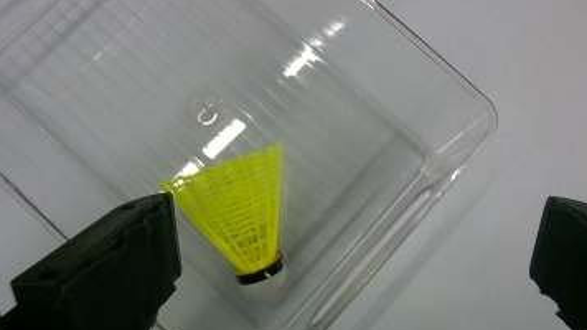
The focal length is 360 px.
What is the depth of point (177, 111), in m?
0.219
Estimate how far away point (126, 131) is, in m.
0.217
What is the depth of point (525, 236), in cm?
21.9
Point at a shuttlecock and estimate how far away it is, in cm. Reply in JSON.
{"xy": [228, 195], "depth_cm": 18.4}
